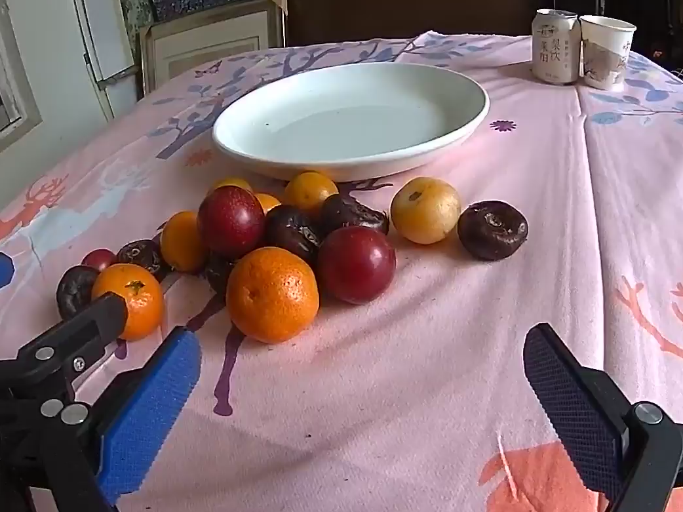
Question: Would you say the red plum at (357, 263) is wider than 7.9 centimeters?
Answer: nope

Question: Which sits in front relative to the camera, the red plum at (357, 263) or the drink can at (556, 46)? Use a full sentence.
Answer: Weighing the red plum at (357, 263) against the drink can at (556, 46) for camera distance, the nearer is the red plum.

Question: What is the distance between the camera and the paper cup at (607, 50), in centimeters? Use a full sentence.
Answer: The camera is separated from the paper cup at (607, 50) by 38.3 centimeters.

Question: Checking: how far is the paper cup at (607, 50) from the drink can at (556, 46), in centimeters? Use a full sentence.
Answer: The paper cup at (607, 50) and the drink can at (556, 46) are 6.5 centimeters apart.

